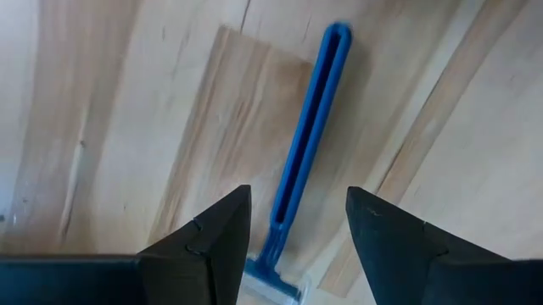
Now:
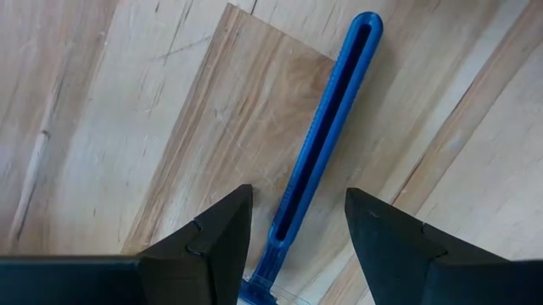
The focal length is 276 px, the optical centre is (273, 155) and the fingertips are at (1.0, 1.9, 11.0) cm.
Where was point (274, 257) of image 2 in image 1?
[277, 238]
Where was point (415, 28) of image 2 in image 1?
[384, 31]
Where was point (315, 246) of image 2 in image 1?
[313, 228]
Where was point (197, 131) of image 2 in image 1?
[203, 134]
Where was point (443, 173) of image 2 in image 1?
[423, 157]
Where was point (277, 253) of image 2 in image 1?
[280, 235]
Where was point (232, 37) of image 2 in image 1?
[226, 53]
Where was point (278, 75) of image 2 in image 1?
[268, 81]
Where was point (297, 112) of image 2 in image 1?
[286, 111]
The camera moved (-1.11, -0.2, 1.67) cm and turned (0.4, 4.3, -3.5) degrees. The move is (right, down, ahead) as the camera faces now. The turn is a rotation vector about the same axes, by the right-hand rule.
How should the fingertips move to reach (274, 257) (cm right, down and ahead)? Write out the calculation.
In image 1: (277, 238)
Lens distortion: small
Corrected for the turn = (277, 238) rotated by (-0.4, -4.3, 3.5) degrees = (251, 240)
Disparity in x = 251 - 274 = -23 px
Pixels from centre = 251 - 273 = -22 px
Depth = (focal length × move right - pixels from centre × move ahead) / disparity = (276 × (-1.11) - (-22) × 1.67) / (-23) = (-306.36 - (-36.74)) / (-23) = -269.62 / (-23) = 11.7 cm
Right of the camera = (x - centre x) × depth / focal length = (274 - 273) × 11.7 / 276 = 0.0 cm
Down from the camera = (y - centre y) × depth / focal length = (257 - 155) × 11.7 / 276 = 4.3 cm
From the fingertips = (right, down, depth) - fingertips = (0.0, 4.3, 11.7) - (1.0, 1.9, 11.0) = (-1.0, 2.4, 0.7) cm
If I closed now, would that point be between the fingertips? no
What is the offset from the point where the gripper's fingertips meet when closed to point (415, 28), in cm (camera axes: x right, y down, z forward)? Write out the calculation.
In image 1: (384, 31)
Lens distortion: small
Corrected for the turn = (384, 31) rotated by (-0.4, -4.3, 3.5) degrees = (367, 43)
Disparity in x = 367 - 415 = -48 px
Pixels from centre = 367 - 273 = 94 px
Depth = (focal length × move right - pixels from centre × move ahead) / disparity = (276 × (-1.11) - 94 × 1.67) / (-48) = (-306.36 - 156.98) / (-48) = -463.34 / (-48) = 9.7 cm
Right of the camera = (x - centre x) × depth / focal length = (415 - 273) × 9.7 / 276 = 5.0 cm
Down from the camera = (y - centre y) × depth / focal length = (28 - 155) × 9.7 / 276 = -4.5 cm
From the fingertips = (right, down, depth) - fingertips = (5.0, -4.5, 9.7) - (1.0, 1.9, 11.0) = (4.0, -6.4, -1.3) cm
If I closed now, would that point be between the fingertips? no
